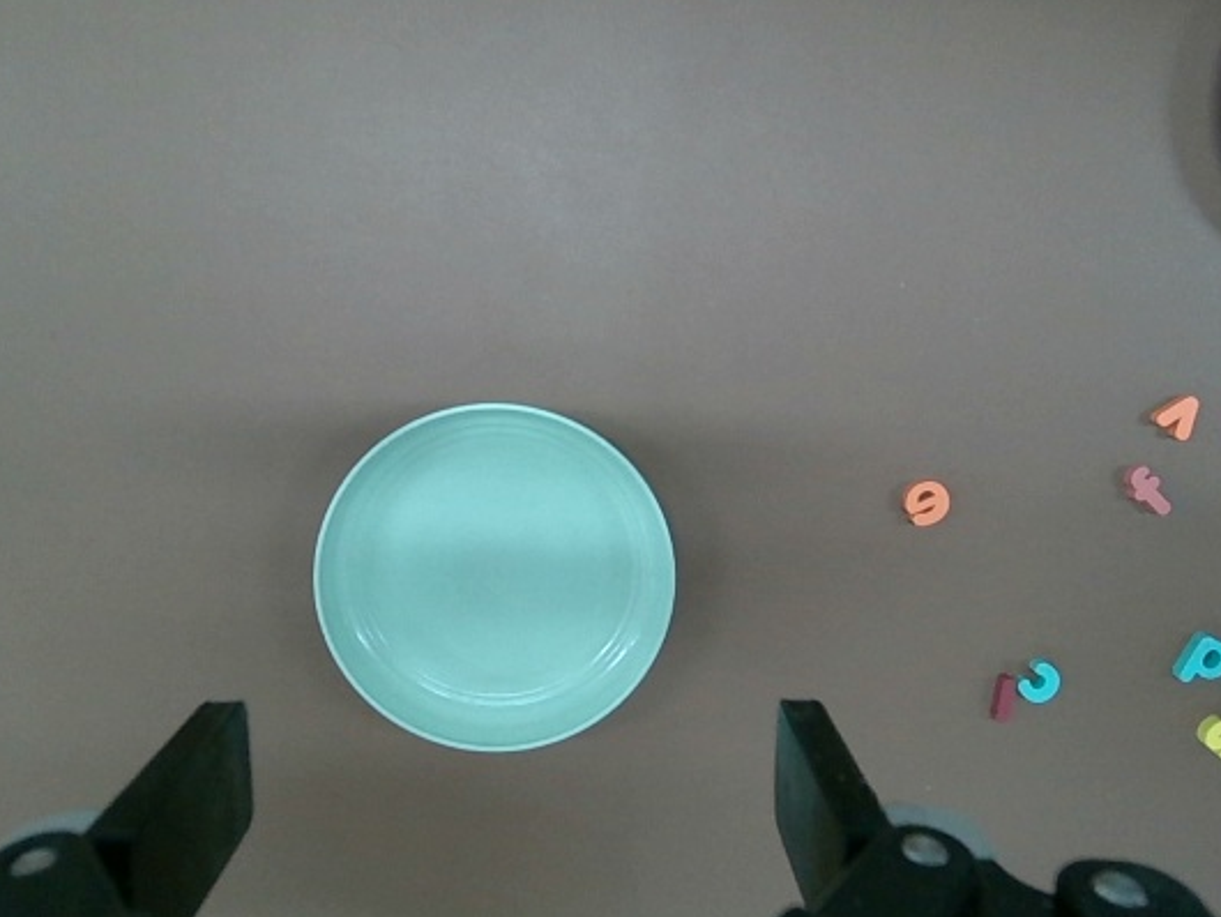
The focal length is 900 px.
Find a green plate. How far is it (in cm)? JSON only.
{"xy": [496, 574], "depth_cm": 51.3}
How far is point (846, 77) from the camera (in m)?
0.487
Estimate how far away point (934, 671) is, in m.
0.531
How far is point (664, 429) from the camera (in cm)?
50.9
